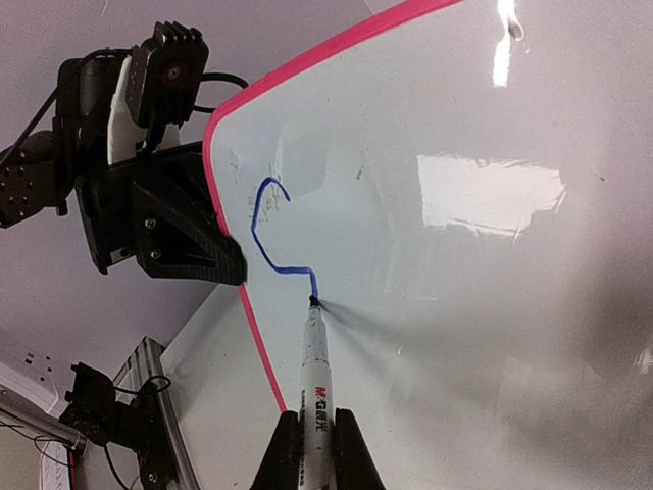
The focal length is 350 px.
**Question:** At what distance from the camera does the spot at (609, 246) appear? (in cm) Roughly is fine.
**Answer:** about 6 cm

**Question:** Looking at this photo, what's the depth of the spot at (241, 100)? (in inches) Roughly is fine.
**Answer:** about 5 in

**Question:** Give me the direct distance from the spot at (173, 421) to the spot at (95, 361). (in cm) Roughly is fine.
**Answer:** about 25 cm

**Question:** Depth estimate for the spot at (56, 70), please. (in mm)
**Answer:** about 384 mm

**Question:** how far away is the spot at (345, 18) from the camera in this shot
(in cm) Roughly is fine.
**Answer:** about 60 cm

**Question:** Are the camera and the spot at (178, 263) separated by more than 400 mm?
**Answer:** no

